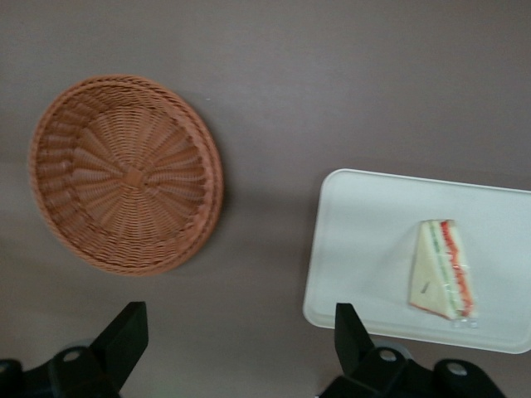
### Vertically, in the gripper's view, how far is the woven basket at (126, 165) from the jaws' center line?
Up by 0.054m.

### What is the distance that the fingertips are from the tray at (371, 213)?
0.379m.

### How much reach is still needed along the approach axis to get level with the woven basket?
0.351m.

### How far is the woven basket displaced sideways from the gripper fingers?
Left by 0.206m.

